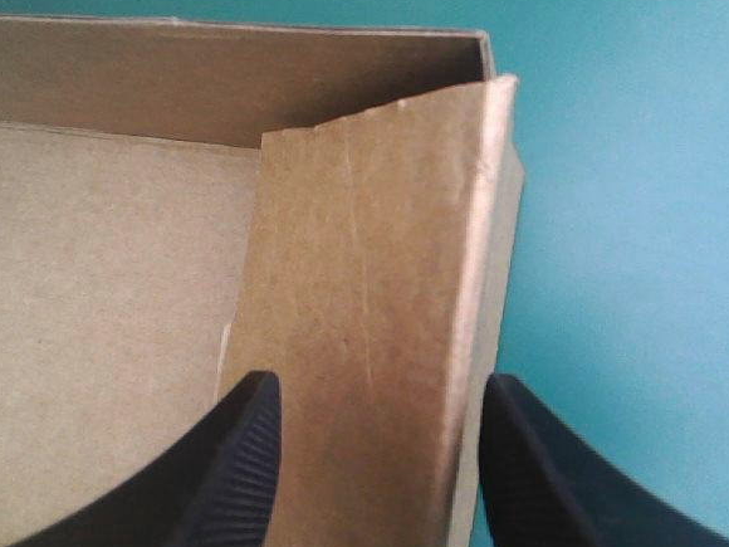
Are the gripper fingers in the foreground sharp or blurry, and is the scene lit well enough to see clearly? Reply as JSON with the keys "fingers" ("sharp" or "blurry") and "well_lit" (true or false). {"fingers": "blurry", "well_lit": true}
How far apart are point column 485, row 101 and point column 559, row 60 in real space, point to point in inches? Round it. 5 inches
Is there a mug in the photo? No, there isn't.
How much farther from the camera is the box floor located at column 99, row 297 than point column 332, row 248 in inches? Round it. 4 inches
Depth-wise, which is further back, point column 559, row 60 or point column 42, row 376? Point column 42, row 376
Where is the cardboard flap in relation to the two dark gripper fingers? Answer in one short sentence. The cardboard flap is between the two dark gripper fingers.
